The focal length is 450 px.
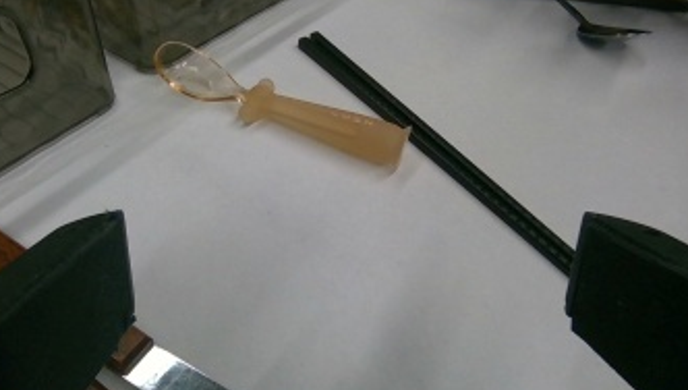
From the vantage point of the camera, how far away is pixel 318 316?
155 millimetres

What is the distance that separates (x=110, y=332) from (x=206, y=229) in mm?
96

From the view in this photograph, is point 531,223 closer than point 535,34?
Yes

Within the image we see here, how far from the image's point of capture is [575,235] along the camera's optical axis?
0.20 metres

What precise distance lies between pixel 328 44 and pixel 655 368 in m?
0.23

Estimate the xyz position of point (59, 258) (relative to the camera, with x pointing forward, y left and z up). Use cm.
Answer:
(6.4, 4.3, -1.0)

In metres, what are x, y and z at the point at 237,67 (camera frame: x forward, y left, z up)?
(0.242, 0.059, 0.070)

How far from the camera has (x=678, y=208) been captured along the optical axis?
22.2 centimetres

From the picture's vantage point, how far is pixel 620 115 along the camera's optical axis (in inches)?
10.50

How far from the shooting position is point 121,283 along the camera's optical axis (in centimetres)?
7.9

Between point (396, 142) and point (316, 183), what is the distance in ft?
0.13

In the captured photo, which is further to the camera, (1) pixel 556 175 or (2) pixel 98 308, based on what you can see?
(1) pixel 556 175

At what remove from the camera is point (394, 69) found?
26.3cm

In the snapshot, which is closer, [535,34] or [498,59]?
[498,59]

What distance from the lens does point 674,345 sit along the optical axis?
0.225ft

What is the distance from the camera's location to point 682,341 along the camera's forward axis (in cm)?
6.7

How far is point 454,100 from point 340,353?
160mm

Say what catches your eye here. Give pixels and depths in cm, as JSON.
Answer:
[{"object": "metal spoon", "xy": [583, 19], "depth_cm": 33.4}]
